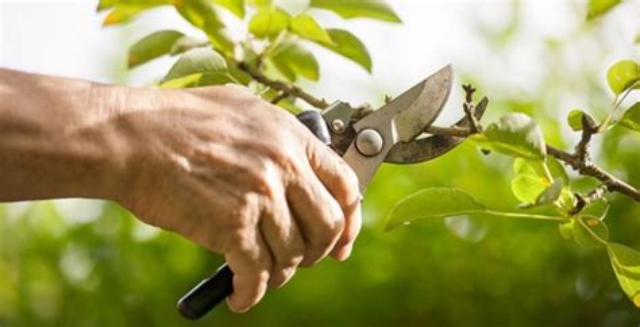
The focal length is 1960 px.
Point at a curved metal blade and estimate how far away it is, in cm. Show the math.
Location: (400, 120)
Opposite edges: (351, 166), (451, 72)
Size in the image = √((451 − 351)² + (166 − 72)²) = 137 px
True size ≈ 7.7 cm
Distance from the camera = focal length × true size / size in the image = 1960 × 7.7 / 137 = 110.2 cm
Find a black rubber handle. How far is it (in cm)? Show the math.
Location: (224, 273)
Opposite edges: (192, 316), (322, 116)
Size in the image = √((322 − 192)² + (316 − 116)²) = 239 px
True size ≈ 12.9 cm
Distance from the camera = focal length × true size / size in the image = 1960 × 12.9 / 239 = 105.8 cm
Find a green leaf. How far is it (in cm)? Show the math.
Location: (446, 207)
Opposite edges: (393, 207), (563, 218)
Size in the image = √((563 − 393)² + (218 − 207)²) = 170 px
True size ≈ 9.2 cm
Distance from the camera = focal length × true size / size in the image = 1960 × 9.2 / 170 = 106.1 cm
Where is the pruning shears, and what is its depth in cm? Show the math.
Location: (362, 152)
Opposite edges: (178, 306), (451, 79)
Size in the image = √((451 − 178)² + (306 − 79)²) = 355 px
True size ≈ 20.0 cm
Distance from the camera = focal length × true size / size in the image = 1960 × 20.0 / 355 = 110.4 cm
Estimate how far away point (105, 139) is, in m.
0.969
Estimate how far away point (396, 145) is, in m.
1.112
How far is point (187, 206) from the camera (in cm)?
98.6
